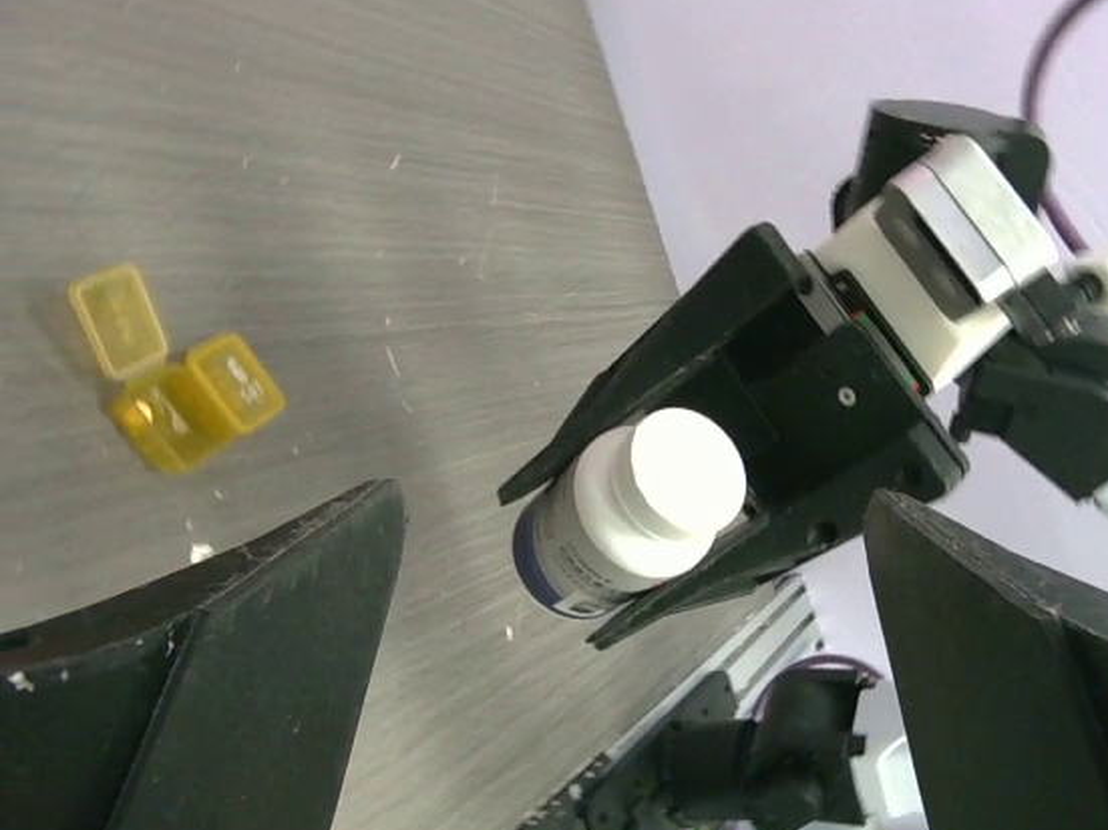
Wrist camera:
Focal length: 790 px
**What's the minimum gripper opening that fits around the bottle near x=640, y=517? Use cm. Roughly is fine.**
The bottle near x=640, y=517: about 5 cm.

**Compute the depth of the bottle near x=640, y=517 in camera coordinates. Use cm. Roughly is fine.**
Close to 22 cm.

